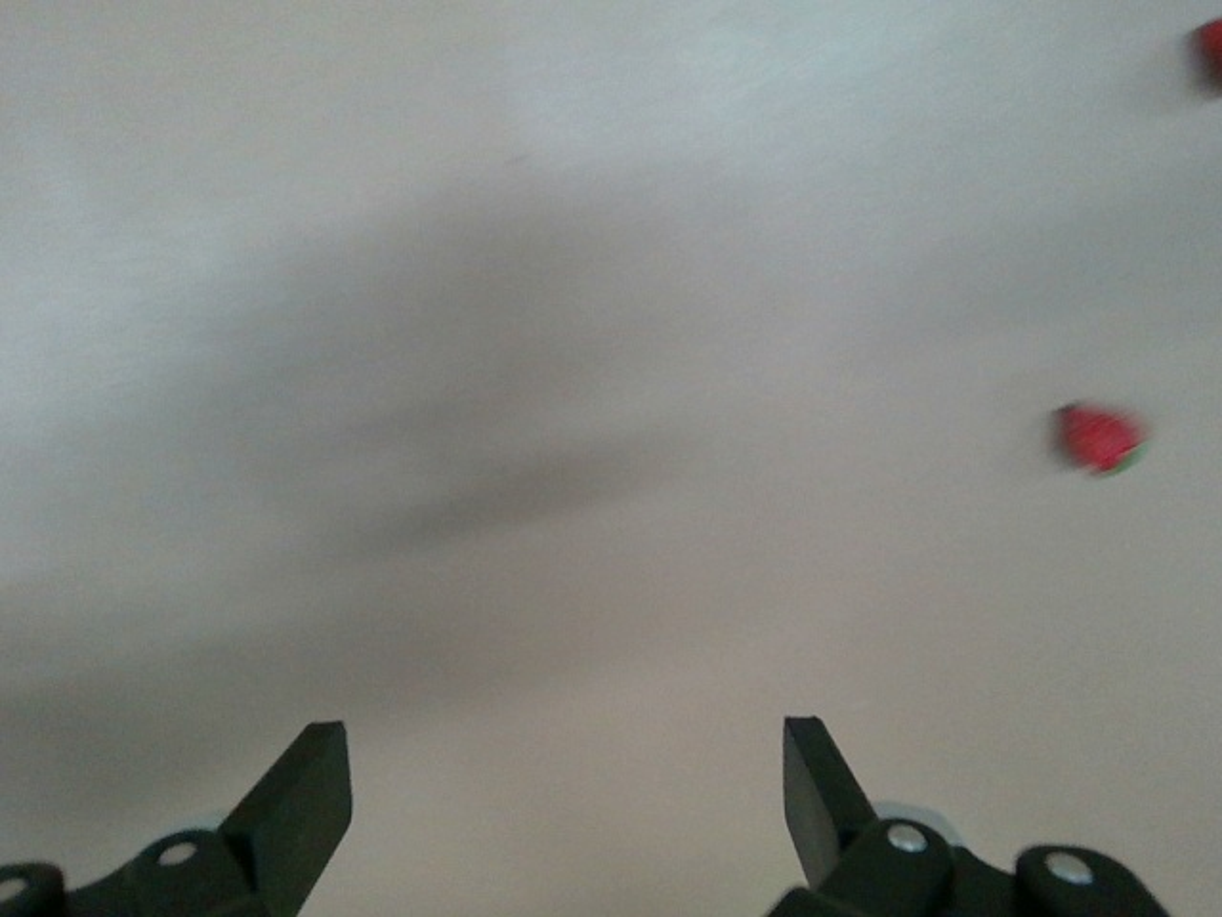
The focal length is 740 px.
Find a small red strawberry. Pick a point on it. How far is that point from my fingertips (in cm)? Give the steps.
Where the fingertips would meet: at (567, 730), depth ≈ 16.4 cm
Small red strawberry: at (1100, 438), depth ≈ 35.7 cm
Ahead = object depth − fingertip depth = 35.7 − 16.4 = 19.3 cm
Right of the fingertips ≈ 24.7 cm
Down from the fingertips ≈ -7.1 cm
Distance = √(ahead² + right² + down²) = √(19.3² + 24.7² + (-7.1)²) = 32.1 cm
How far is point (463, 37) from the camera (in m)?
0.305
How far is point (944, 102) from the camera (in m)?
0.313
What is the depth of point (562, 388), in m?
0.364
